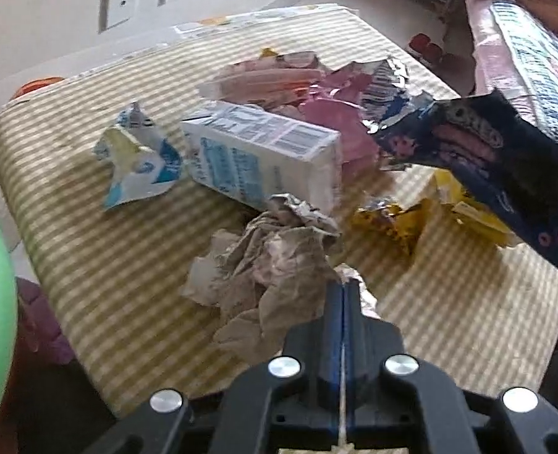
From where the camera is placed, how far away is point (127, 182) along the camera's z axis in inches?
9.54

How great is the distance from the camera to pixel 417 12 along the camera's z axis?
1.92 m

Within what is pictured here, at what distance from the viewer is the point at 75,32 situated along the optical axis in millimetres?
533

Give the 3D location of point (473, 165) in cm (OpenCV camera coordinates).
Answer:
(8.7, -2.7, 15.4)

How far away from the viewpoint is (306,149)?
20.4 centimetres

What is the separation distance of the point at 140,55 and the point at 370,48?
0.32 metres

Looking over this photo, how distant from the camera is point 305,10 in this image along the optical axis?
50.4cm

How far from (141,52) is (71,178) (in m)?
0.17

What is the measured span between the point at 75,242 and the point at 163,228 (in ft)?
0.21

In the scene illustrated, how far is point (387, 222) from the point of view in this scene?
0.27 metres

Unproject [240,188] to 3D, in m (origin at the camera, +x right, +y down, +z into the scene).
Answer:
(-0.026, -0.025, 0.248)

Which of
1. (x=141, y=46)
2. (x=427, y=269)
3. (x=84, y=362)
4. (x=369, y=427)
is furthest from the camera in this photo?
(x=141, y=46)

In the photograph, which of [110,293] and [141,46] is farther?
[141,46]

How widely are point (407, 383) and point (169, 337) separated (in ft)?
0.58

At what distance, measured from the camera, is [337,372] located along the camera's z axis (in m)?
0.08

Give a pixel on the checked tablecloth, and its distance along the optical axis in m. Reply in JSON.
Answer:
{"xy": [113, 253], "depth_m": 0.237}

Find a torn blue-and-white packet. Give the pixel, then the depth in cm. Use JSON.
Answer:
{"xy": [135, 166], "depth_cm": 24.6}

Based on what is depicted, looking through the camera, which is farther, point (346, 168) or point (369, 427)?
point (346, 168)

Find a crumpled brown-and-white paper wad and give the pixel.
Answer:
(269, 268)

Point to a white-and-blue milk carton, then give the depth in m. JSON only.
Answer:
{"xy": [261, 160], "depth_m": 0.217}

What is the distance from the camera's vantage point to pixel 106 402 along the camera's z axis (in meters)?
0.19
